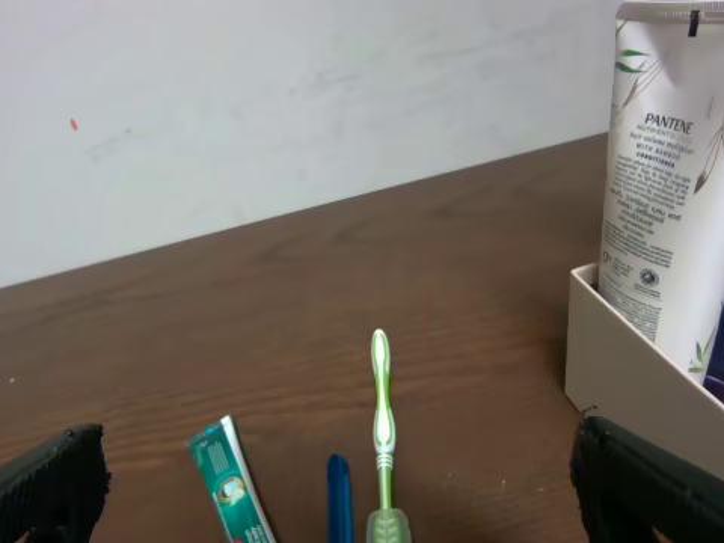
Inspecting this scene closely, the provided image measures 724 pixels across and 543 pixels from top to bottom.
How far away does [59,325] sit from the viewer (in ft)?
1.630

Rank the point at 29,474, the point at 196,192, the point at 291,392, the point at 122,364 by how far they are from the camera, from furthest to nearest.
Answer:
the point at 196,192
the point at 122,364
the point at 291,392
the point at 29,474

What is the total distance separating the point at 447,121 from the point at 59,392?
1.656 feet

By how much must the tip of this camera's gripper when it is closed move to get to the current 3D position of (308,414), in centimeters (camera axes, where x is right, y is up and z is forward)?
(-3.0, -6.4, 24.1)

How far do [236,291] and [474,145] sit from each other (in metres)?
0.350

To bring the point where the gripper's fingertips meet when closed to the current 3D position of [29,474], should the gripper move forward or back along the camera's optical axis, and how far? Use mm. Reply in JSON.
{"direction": "back", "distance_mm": 26}

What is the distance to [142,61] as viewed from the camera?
506mm

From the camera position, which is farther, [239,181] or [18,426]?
[239,181]

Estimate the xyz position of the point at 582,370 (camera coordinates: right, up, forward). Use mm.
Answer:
(121, -54, 277)

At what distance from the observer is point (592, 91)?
62.0 centimetres

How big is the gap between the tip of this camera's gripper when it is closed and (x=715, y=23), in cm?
18.4

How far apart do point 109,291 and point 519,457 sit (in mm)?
463

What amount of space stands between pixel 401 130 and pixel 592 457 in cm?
55.6

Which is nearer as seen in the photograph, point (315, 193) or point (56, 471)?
point (56, 471)

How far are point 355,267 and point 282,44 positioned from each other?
0.258 m

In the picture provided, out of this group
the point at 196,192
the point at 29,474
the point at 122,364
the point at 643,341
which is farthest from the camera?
the point at 196,192

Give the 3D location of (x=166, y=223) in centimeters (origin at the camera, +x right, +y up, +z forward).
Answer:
(-24.6, 6.0, 60.1)

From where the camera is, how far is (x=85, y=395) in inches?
15.49

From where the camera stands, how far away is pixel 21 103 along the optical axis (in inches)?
19.80

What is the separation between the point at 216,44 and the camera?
51.2 centimetres

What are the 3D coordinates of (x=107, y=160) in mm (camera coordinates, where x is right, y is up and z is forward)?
(-296, 129, 549)

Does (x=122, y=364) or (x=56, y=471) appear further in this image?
(x=122, y=364)

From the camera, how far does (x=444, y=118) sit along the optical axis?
60.1 cm

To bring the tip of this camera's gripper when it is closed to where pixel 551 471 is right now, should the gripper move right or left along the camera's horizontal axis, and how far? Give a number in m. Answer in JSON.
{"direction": "right", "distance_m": 0.042}

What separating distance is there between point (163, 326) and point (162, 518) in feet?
0.699

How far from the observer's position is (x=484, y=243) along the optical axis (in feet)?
1.573

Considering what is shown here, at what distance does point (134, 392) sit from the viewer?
384mm
